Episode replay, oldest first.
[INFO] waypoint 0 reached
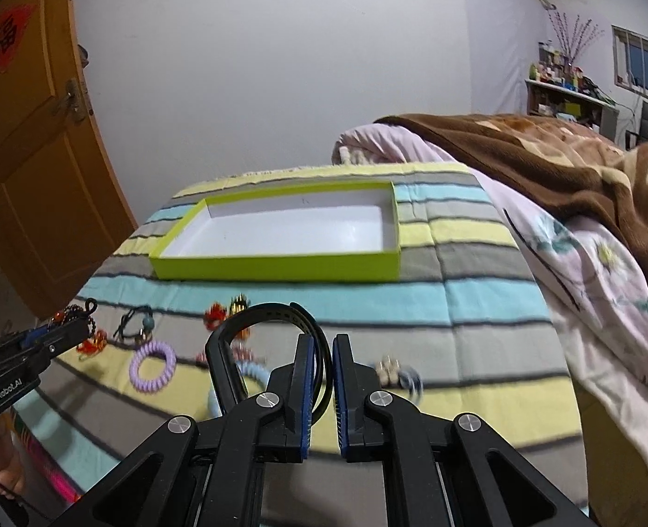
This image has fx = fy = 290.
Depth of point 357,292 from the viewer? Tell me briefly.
About 25.0 cm.

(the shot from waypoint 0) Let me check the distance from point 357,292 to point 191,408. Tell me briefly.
Straight line: 16.8 cm.

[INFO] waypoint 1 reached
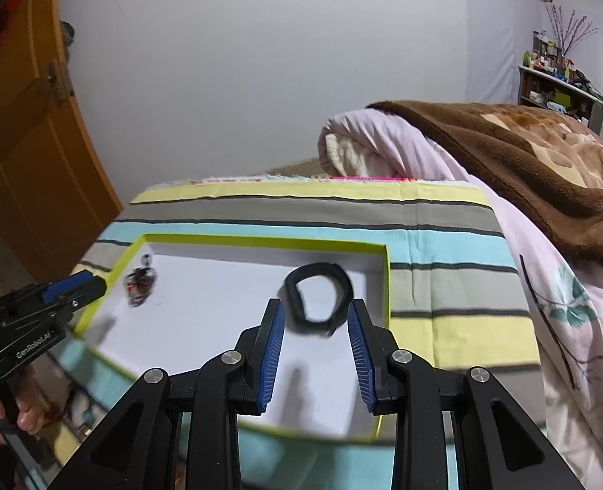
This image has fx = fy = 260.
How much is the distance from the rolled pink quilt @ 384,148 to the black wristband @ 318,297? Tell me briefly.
Roughly 38.3 cm.

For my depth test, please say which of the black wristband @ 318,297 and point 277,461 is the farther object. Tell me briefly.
The more distant is the black wristband @ 318,297.

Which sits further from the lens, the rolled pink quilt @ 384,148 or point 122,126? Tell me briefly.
Farther: point 122,126

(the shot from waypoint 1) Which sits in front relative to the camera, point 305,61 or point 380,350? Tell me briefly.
I'd say point 380,350.

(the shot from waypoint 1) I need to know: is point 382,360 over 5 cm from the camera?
Yes

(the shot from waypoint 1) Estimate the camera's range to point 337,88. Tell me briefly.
111.2 cm or so.

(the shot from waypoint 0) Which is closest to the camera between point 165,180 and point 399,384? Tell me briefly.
Should be point 399,384.

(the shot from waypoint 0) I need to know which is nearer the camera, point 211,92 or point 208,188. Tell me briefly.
I'd say point 208,188.

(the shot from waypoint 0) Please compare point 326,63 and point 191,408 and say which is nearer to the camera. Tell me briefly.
Point 191,408 is in front.

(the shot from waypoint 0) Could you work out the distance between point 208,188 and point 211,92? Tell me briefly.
Looks like 88.2 cm.

